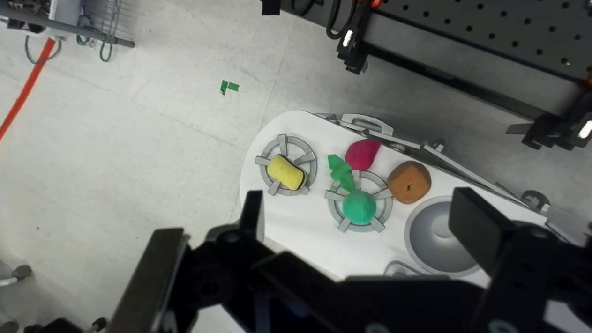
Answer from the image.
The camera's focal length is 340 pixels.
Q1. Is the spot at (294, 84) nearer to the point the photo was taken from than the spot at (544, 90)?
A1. No.

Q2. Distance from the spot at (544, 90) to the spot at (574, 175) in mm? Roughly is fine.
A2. 837 mm.

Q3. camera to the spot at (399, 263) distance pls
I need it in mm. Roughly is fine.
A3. 729 mm.

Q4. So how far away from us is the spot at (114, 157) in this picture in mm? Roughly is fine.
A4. 1588 mm.

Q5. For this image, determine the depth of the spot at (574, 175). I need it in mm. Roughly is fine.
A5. 1027 mm.

